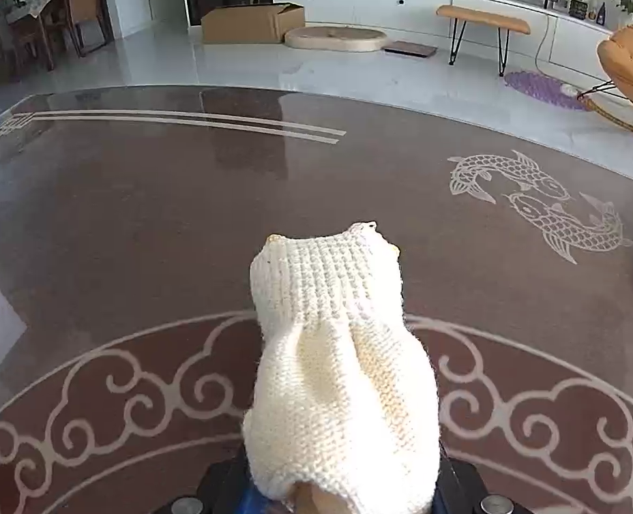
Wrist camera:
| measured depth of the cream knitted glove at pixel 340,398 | 3 inches |
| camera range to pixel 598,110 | 61 inches |
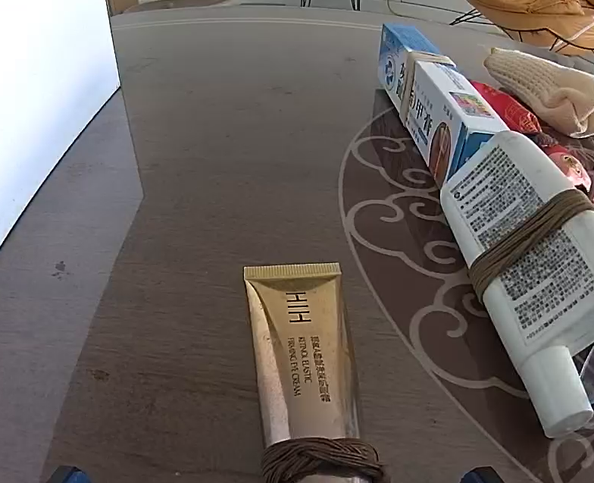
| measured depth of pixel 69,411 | 5 inches |
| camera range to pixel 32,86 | 8 inches |
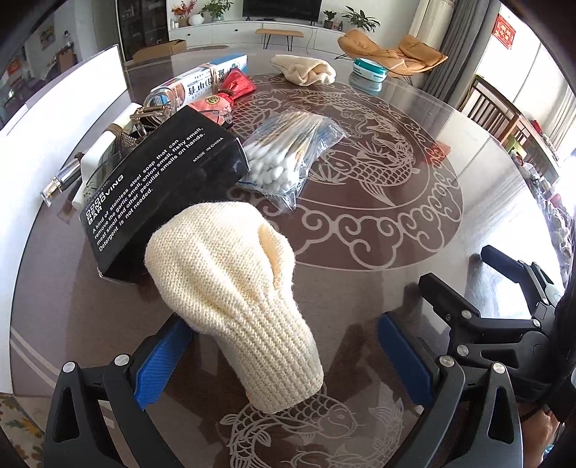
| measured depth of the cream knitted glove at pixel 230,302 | 3 inches |
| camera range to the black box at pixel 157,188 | 4 inches |
